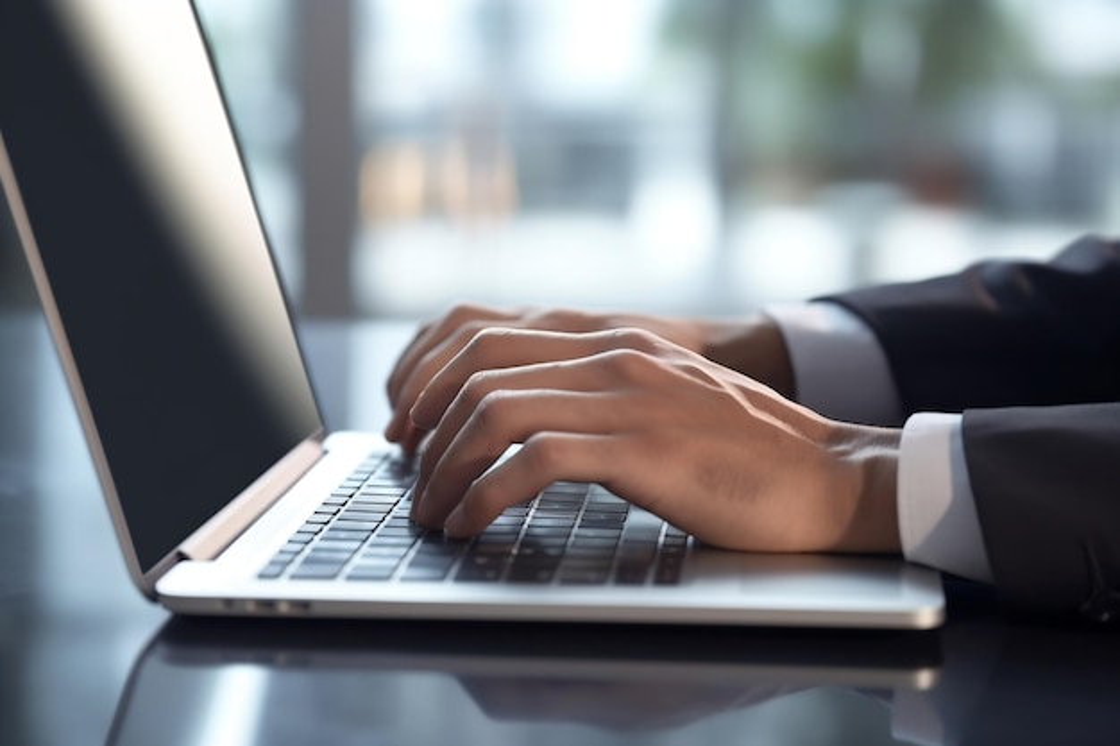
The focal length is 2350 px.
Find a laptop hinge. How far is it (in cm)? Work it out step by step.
Position in the image: (251, 503)
Endpoints: (186, 559), (321, 442)
Apparent size = √((321 - 186)² + (559 - 442)²) = 179 px
True size ≈ 6.3 cm
Depth = focal length × true size / apparent size = 2350 × 6.3 / 179 = 82.7 cm
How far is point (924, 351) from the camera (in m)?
1.071
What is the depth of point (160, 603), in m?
0.734
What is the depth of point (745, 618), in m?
0.703
